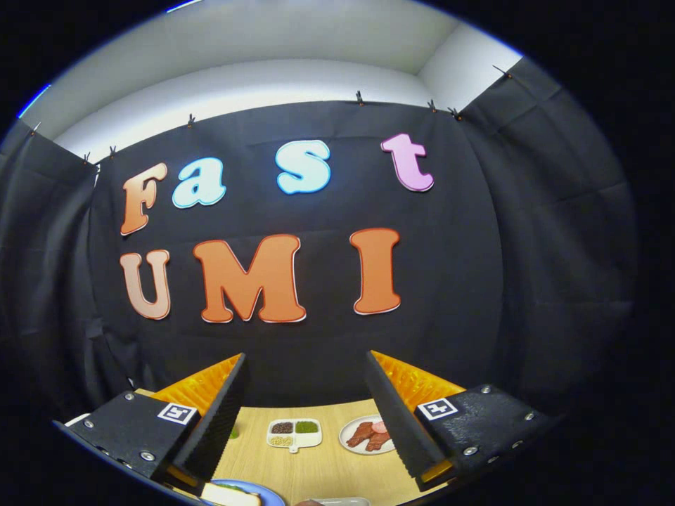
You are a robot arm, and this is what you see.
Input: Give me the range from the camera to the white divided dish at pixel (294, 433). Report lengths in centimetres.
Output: 44.6
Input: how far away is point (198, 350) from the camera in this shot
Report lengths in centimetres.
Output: 65.1
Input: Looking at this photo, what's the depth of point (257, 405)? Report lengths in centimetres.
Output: 63.3
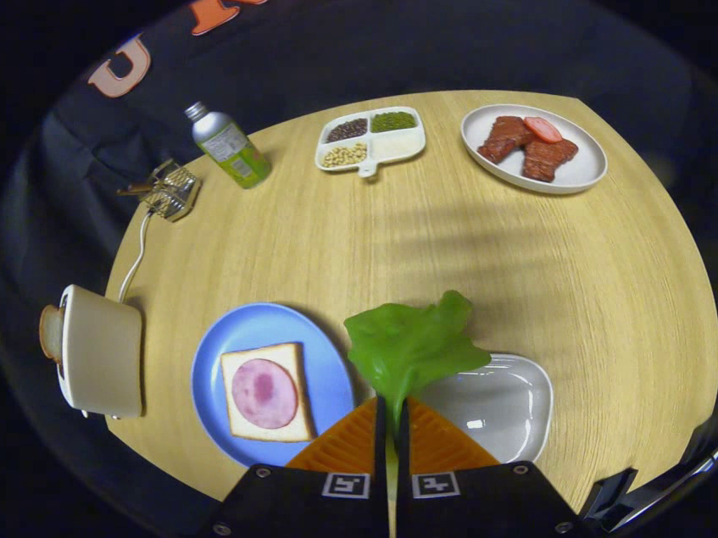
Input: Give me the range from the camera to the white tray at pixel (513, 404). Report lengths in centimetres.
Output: 17.4
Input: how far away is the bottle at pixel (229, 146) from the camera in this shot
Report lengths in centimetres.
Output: 33.0
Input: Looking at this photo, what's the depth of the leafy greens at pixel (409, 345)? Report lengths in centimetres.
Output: 15.4
